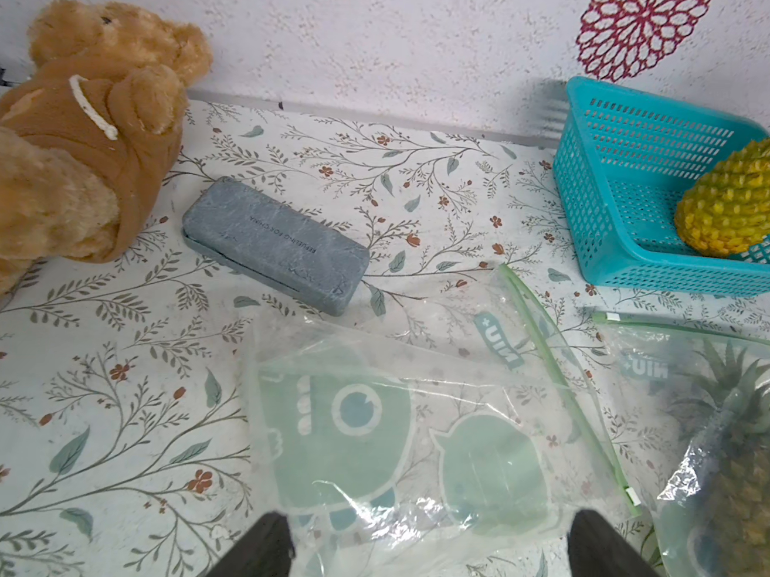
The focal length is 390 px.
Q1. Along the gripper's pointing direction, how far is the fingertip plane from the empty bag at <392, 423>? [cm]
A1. 20.6

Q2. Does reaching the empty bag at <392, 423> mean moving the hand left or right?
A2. left

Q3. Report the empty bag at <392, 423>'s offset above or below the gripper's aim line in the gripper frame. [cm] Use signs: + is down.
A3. 15.4

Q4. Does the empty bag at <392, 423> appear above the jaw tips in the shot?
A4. yes

